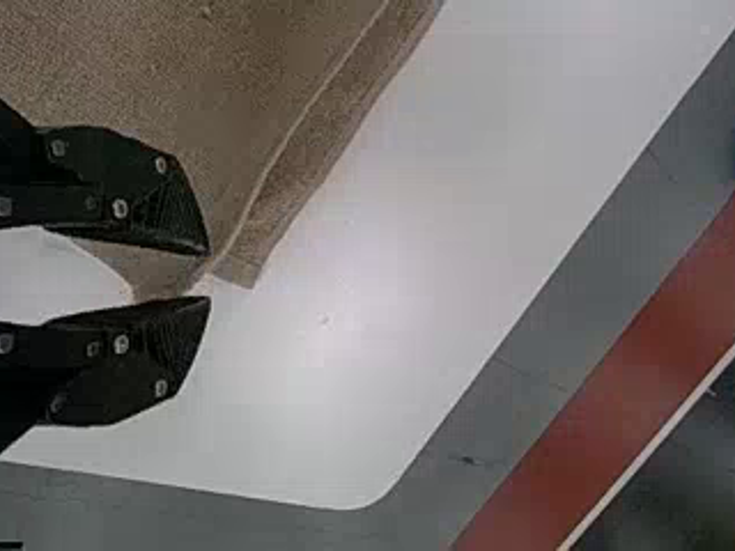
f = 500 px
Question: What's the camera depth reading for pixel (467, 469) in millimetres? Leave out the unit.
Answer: 1914

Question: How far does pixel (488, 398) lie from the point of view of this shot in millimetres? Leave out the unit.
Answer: 1758

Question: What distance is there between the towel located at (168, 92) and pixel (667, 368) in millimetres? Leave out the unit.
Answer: 2473

